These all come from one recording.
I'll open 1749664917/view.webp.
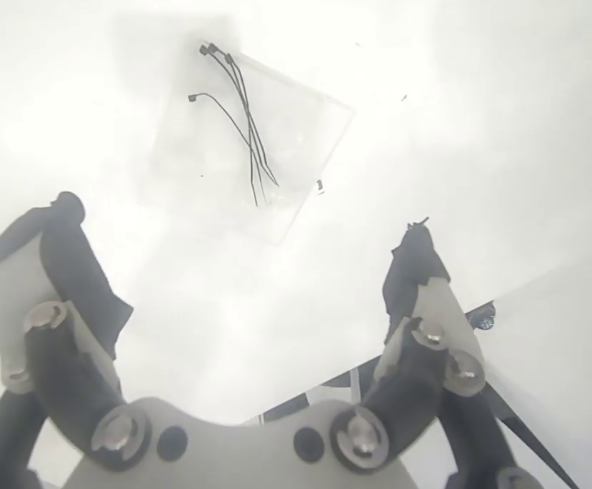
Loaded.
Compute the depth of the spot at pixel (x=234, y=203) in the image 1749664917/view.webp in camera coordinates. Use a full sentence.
The spot at pixel (x=234, y=203) in the image 1749664917/view.webp has a depth from the camera of 0.228m.
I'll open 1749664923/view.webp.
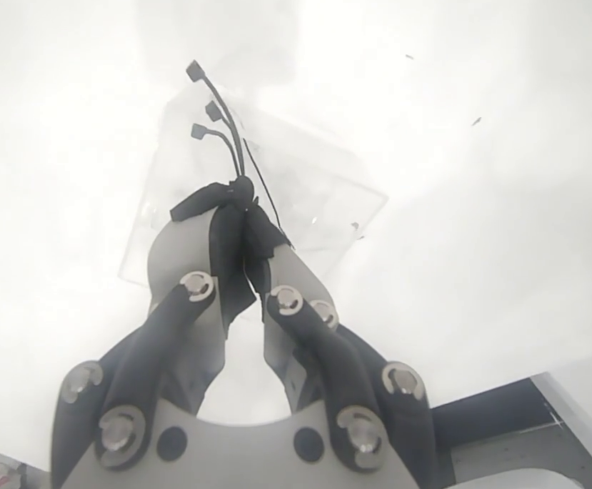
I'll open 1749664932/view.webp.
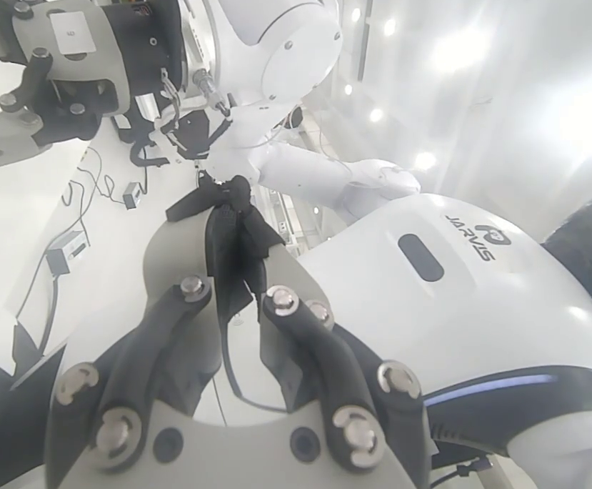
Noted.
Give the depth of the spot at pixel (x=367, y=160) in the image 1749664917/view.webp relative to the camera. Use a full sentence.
The distance between the lens and the spot at pixel (x=367, y=160) in the image 1749664917/view.webp is 0.234m.
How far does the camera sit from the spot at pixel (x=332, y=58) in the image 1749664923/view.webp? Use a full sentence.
Measured from the camera, the spot at pixel (x=332, y=58) in the image 1749664923/view.webp is 0.139m away.
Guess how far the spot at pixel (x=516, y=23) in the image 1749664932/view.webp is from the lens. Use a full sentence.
The spot at pixel (x=516, y=23) in the image 1749664932/view.webp sits 3.734m from the camera.
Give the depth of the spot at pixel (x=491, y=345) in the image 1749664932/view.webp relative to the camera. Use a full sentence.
From the lens, the spot at pixel (x=491, y=345) in the image 1749664932/view.webp is about 0.332m away.
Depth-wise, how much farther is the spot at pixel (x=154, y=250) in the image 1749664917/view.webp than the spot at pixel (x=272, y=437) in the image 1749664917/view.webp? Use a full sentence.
The spot at pixel (x=154, y=250) in the image 1749664917/view.webp is more remote from the camera than the spot at pixel (x=272, y=437) in the image 1749664917/view.webp by 0.170m.
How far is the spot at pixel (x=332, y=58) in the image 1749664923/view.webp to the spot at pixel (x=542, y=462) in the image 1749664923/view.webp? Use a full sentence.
From the spot at pixel (x=332, y=58) in the image 1749664923/view.webp to the spot at pixel (x=542, y=462) in the image 1749664923/view.webp it is 0.655m.
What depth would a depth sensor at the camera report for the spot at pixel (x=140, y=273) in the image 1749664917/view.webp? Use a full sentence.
The camera's distance to the spot at pixel (x=140, y=273) in the image 1749664917/view.webp comes out to 0.242m.
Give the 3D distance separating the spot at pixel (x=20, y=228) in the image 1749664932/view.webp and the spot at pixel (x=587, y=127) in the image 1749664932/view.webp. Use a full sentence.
The distance of the spot at pixel (x=20, y=228) in the image 1749664932/view.webp from the spot at pixel (x=587, y=127) in the image 1749664932/view.webp is about 4.540m.
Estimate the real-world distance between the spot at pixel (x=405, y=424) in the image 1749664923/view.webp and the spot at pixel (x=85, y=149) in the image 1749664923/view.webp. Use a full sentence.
distance from the spot at pixel (x=405, y=424) in the image 1749664923/view.webp to the spot at pixel (x=85, y=149) in the image 1749664923/view.webp is roughly 0.176m
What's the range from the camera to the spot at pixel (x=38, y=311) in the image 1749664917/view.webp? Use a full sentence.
The camera is separated from the spot at pixel (x=38, y=311) in the image 1749664917/view.webp by 0.071m.
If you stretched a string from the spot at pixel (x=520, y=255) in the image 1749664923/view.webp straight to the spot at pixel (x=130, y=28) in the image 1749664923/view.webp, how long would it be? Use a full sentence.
The straight-line distance between the spot at pixel (x=520, y=255) in the image 1749664923/view.webp and the spot at pixel (x=130, y=28) in the image 1749664923/view.webp is 0.246m.
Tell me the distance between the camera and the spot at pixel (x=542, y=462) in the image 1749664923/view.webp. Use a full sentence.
The spot at pixel (x=542, y=462) in the image 1749664923/view.webp sits 0.552m from the camera.
